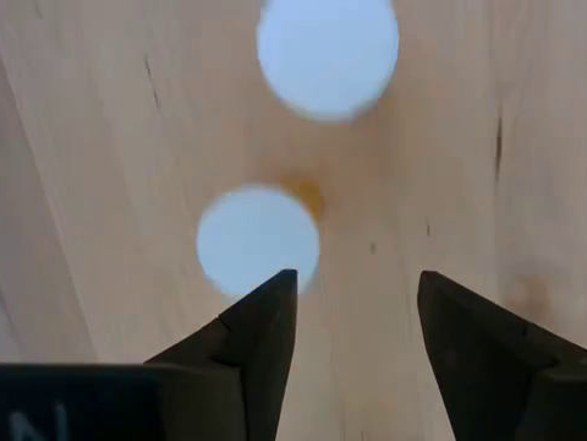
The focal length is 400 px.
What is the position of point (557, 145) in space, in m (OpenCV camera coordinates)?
(0.124, -0.035, 0.176)

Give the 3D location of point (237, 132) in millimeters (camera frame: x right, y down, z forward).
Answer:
(-27, -43, 198)

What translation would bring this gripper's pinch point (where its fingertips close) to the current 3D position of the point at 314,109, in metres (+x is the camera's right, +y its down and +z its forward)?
(-0.011, -0.057, 0.021)

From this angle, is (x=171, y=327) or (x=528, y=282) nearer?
(x=528, y=282)

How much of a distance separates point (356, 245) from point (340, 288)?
2.5 centimetres

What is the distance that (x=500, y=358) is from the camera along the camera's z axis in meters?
0.06

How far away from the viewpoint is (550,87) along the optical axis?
6.75 inches

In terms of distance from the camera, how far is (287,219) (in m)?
0.13

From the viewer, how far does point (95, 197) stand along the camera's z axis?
0.711 ft

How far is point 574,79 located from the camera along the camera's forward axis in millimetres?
169

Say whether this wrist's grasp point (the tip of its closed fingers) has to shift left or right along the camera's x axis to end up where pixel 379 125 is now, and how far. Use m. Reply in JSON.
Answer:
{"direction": "right", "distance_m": 0.023}

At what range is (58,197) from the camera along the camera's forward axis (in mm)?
220

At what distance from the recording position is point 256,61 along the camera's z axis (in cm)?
18.9

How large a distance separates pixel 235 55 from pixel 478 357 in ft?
0.56

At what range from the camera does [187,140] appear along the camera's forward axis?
202 millimetres

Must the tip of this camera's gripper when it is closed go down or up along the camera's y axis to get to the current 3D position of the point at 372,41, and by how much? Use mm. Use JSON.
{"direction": "up", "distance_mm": 75}

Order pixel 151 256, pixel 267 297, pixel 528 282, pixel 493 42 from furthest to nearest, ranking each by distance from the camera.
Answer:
pixel 151 256, pixel 528 282, pixel 493 42, pixel 267 297

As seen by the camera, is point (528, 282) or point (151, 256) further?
point (151, 256)

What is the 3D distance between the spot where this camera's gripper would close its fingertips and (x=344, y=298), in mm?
103

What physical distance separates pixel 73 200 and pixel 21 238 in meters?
0.04

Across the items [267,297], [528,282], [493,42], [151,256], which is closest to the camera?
[267,297]

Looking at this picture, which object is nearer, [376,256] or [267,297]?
[267,297]

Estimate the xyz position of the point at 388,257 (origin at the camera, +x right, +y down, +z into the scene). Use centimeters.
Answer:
(4.9, 1.9, 20.0)

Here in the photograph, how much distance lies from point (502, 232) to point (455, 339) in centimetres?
13.2

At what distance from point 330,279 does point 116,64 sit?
151 mm

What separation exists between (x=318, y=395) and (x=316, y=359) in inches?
0.89

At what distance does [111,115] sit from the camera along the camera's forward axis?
0.674 feet
